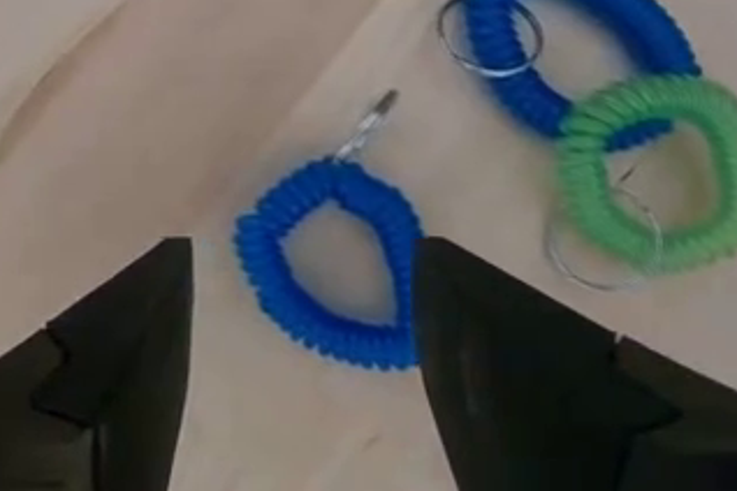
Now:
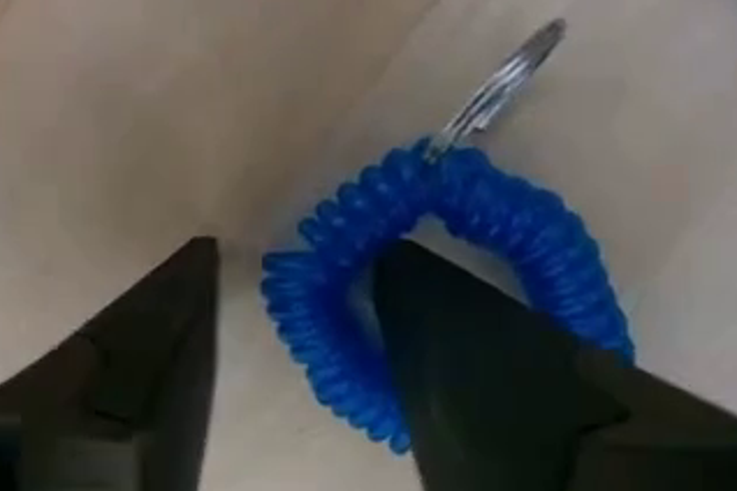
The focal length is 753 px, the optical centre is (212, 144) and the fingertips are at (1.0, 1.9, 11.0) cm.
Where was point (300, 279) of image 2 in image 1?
[256, 230]
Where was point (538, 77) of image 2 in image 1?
[386, 120]
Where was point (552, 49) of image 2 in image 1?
[389, 106]
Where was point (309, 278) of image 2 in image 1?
[254, 229]
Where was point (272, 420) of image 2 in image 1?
[234, 321]
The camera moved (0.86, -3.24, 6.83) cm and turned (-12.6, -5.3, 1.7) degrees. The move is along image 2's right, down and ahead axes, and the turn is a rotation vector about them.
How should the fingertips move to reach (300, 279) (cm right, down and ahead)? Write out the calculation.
In image 1: (256, 230)
Lens distortion: small
Corrected for the turn = (256, 230) rotated by (12.6, 5.3, -1.7) degrees = (327, 61)
Parallax in y = 61 - 279 = -218 px
Pixels from centre = 61 - 144 = -83 px
Depth = (focal length * move down - pixels from centre * move ahead) / parallax = (753 * (-3.24) - (-83) * 6.83) / (-218) = (-2439.72 - (-566.89)) / (-218) = -1872.83 / (-218) = 8.6 cm
Right of the camera = (x - centre x) * depth / focal length = (300 - 212) * 8.6 / 753 = 1.0 cm
Down from the camera = (y - centre y) * depth / focal length = (279 - 144) * 8.6 / 753 = 1.5 cm
From the fingertips = (right, down, depth) - fingertips = (1.0, 1.5, 8.6) - (1.0, 1.9, 11.0) = (0.0, -0.4, -2.4) cm
Between the fingers? maybe
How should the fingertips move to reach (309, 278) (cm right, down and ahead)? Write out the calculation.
In image 1: (254, 229)
Lens distortion: small
Corrected for the turn = (254, 229) rotated by (12.6, 5.3, -1.7) degrees = (325, 60)
Parallax in y = 60 - 278 = -218 px
Pixels from centre = 60 - 144 = -84 px
Depth = (focal length * move down - pixels from centre * move ahead) / parallax = (753 * (-3.24) - (-84) * 6.83) / (-218) = (-2439.72 - (-573.72)) / (-218) = -1866 / (-218) = 8.6 cm
Right of the camera = (x - centre x) * depth / focal length = (309 - 212) * 8.6 / 753 = 1.1 cm
Down from the camera = (y - centre y) * depth / focal length = (278 - 144) * 8.6 / 753 = 1.5 cm
From the fingertips = (right, down, depth) - fingertips = (1.1, 1.5, 8.6) - (1.0, 1.9, 11.0) = (0.1, -0.4, -2.4) cm
Between the fingers? maybe
